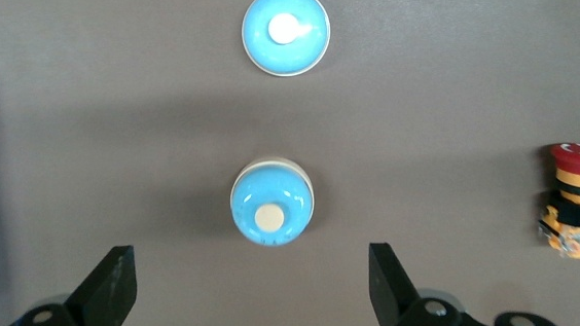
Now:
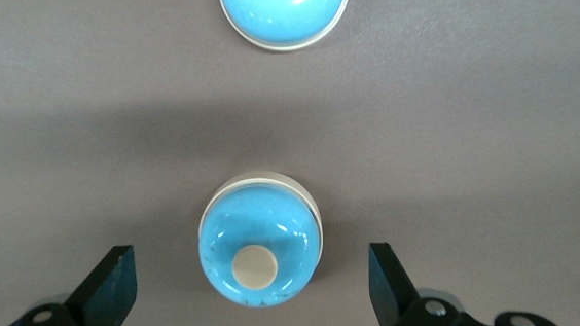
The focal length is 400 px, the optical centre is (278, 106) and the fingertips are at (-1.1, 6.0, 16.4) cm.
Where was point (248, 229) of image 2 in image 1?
[265, 194]
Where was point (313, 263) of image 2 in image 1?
[307, 216]
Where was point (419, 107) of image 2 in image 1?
[379, 112]
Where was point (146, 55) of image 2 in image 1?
[191, 76]
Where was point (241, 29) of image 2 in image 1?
[257, 62]
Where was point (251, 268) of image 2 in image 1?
[267, 219]
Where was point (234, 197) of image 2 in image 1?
[255, 174]
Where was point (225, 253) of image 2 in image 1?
[250, 210]
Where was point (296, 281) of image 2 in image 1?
[296, 227]
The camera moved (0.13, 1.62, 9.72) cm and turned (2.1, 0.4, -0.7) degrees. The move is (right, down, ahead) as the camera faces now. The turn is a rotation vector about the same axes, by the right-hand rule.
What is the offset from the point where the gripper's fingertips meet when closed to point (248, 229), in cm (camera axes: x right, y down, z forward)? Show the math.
In image 1: (265, 194)
Lens distortion: small
Corrected for the turn = (265, 194) rotated by (-2.1, -0.4, 0.7) degrees = (261, 209)
Disparity in y = 209 - 229 = -20 px
Pixels from centre = 209 - 106 = 103 px
Depth = (focal length * move down - pixels from centre * move ahead) / disparity = (400 * 1.62 - 103 * 9.72) / (-20) = (648 - 1001.16) / (-20) = -353.16 / (-20) = 17.7 cm
Right of the camera = (x - centre x) * depth / focal length = (248 - 278) * 17.7 / 400 = -1.3 cm
Down from the camera = (y - centre y) * depth / focal length = (229 - 106) * 17.7 / 400 = 5.4 cm
From the fingertips = (right, down, depth) - fingertips = (-1.3, 5.4, 17.7) - (-1.1, 6.0, 16.4) = (-0.2, -0.6, 1.3) cm
Would closing now pinch that exact spot? maybe
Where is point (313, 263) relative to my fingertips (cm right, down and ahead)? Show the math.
In image 1: (307, 216)
Lens distortion: small
Corrected for the turn = (307, 216) rotated by (-2.1, -0.4, 0.7) degrees = (303, 232)
Disparity in y = 232 - 263 = -31 px
Pixels from centre = 232 - 106 = 126 px
Depth = (focal length * move down - pixels from centre * move ahead) / disparity = (400 * 1.62 - 126 * 9.72) / (-31) = (648 - 1224.72) / (-31) = -576.72 / (-31) = 18.6 cm
Right of the camera = (x - centre x) * depth / focal length = (313 - 278) * 18.6 / 400 = 1.6 cm
Down from the camera = (y - centre y) * depth / focal length = (263 - 106) * 18.6 / 400 = 7.3 cm
From the fingertips = (right, down, depth) - fingertips = (1.6, 7.3, 18.6) - (-1.1, 6.0, 16.4) = (2.7, 1.3, 2.2) cm
Would closing now pinch that exact spot? no
